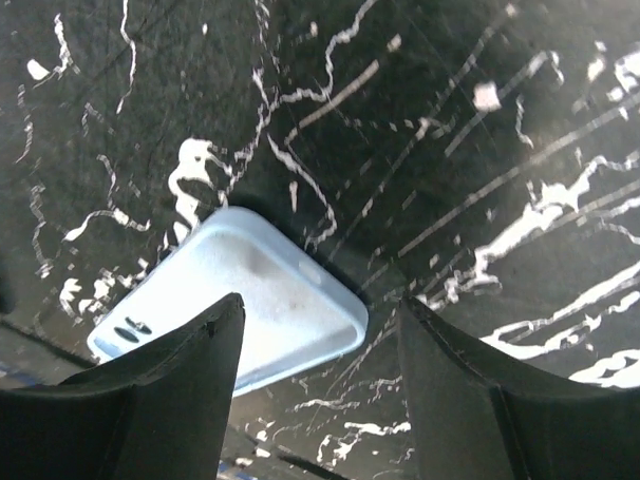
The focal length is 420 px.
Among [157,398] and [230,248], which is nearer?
[157,398]

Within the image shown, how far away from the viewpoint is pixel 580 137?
10.3 cm

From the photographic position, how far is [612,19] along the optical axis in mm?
87

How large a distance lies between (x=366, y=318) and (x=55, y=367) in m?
0.265

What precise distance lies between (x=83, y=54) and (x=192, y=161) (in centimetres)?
4.4

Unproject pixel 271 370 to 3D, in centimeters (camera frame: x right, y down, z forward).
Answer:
(-2.4, 6.5, 20.4)

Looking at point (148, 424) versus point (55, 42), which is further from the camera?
point (55, 42)

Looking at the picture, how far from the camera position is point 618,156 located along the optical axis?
104mm

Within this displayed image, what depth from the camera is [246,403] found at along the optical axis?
0.814 ft

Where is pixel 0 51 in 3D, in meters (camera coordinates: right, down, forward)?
(-0.101, -0.060, 0.132)

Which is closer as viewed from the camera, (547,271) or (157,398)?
(157,398)

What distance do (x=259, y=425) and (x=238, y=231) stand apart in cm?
17.4

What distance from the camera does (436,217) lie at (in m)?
0.129

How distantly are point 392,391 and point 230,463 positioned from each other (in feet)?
0.673

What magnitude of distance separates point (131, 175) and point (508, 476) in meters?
0.146

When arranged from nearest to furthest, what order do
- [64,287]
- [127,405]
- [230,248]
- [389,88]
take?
[127,405], [389,88], [230,248], [64,287]

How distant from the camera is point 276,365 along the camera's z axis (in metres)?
0.202

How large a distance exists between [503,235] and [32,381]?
0.372 metres

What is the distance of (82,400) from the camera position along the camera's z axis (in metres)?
0.049

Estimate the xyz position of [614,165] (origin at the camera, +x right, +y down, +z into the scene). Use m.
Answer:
(0.075, -0.019, 0.105)

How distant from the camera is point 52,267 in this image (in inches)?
8.13

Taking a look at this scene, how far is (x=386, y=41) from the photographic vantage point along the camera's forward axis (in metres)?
0.101

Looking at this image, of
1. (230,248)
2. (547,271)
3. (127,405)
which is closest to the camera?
(127,405)
